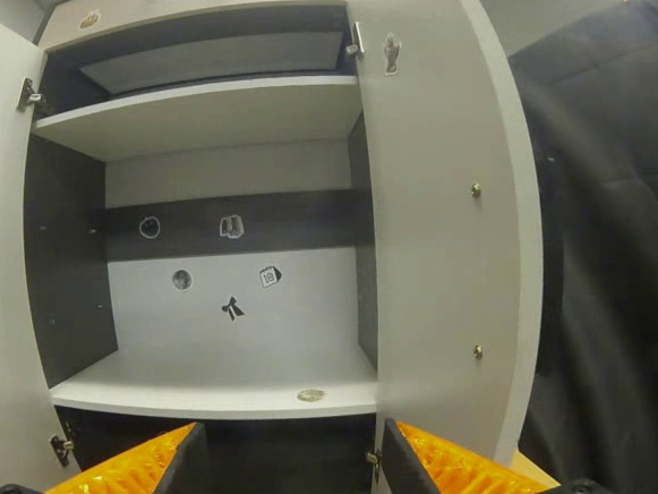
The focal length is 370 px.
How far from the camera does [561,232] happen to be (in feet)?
2.98

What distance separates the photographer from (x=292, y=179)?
694mm

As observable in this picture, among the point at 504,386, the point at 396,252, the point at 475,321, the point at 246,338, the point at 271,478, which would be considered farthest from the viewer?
the point at 246,338

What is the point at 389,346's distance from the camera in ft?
1.22

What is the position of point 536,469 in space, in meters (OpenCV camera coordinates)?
(0.472, 0.524, 0.543)

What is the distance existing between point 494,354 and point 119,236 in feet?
2.33

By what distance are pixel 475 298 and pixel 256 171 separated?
58.2 cm

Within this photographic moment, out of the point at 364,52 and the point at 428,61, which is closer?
the point at 428,61

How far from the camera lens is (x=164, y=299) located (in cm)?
66.0

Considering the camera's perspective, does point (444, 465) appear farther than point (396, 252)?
No

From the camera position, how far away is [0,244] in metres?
0.32

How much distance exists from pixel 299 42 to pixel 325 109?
167 mm

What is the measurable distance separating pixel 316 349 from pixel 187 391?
0.914ft

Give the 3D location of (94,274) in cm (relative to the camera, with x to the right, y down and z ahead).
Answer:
(-44.7, 5.3, 58.3)

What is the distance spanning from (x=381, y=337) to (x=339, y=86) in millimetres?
366

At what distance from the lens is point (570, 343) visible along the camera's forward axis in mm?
818

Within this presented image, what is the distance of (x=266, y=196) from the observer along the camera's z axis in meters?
0.69

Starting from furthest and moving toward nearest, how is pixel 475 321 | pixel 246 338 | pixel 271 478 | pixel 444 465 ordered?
pixel 246 338, pixel 271 478, pixel 475 321, pixel 444 465

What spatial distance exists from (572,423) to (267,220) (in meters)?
1.01

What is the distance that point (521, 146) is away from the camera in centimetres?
14.3

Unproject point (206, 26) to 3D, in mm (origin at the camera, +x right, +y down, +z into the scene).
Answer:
(-174, -392, 436)

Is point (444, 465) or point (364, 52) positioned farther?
point (364, 52)

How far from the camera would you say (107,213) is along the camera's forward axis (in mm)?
644
